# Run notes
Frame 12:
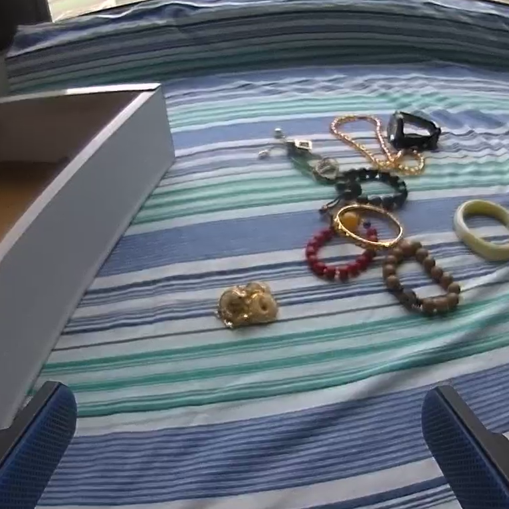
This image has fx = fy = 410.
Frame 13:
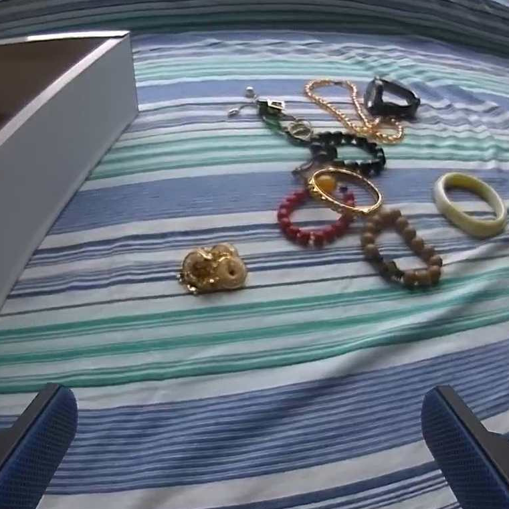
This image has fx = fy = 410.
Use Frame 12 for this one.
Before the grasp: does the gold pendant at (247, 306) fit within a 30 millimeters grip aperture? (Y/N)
N
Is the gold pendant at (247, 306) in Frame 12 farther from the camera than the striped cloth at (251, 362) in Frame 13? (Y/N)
Y
